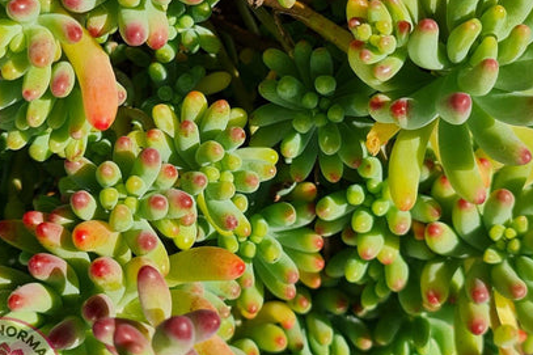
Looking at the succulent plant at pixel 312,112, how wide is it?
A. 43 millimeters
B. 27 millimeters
A. 43 millimeters
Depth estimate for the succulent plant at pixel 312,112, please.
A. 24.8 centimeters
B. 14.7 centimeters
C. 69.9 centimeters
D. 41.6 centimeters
D. 41.6 centimeters
